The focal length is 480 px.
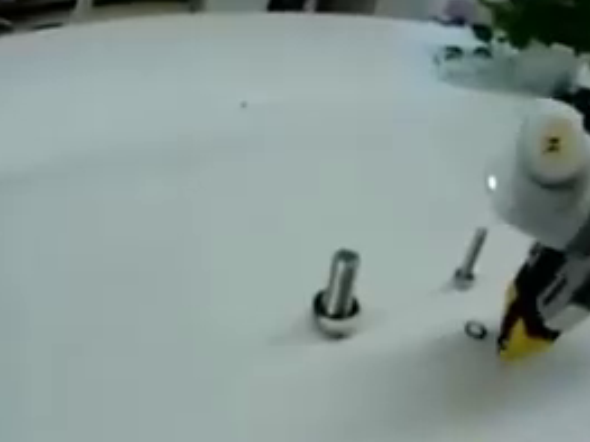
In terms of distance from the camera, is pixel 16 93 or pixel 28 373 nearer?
pixel 28 373

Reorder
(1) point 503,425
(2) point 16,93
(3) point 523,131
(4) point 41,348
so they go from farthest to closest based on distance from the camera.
(2) point 16,93 → (4) point 41,348 → (1) point 503,425 → (3) point 523,131

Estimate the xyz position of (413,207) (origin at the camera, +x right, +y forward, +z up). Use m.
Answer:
(0.127, 0.501, 0.015)

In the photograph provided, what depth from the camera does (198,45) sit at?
90.0cm

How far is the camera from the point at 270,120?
64.2 centimetres

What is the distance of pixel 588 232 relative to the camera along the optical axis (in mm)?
227

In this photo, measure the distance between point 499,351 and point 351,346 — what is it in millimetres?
121

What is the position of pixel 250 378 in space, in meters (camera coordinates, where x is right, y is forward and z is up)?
(-0.033, 0.313, -0.106)

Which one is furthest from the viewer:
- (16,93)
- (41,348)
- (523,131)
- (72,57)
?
(72,57)

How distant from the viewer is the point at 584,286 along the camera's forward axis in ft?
0.815

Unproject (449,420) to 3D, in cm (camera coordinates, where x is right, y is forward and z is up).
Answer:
(10.2, 29.2, -13.7)

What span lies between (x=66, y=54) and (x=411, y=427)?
903mm

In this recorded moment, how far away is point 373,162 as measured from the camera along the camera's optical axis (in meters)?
0.575

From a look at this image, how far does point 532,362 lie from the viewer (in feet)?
1.105

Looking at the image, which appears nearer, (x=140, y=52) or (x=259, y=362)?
(x=259, y=362)

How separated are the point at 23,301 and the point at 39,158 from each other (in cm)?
24.0

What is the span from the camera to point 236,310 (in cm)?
36.3

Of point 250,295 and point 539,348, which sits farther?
point 250,295

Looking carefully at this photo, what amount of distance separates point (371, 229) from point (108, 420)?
298mm

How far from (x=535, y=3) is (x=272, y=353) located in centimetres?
91.7

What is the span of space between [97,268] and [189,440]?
181 millimetres

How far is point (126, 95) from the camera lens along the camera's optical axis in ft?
2.229

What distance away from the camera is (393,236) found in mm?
457
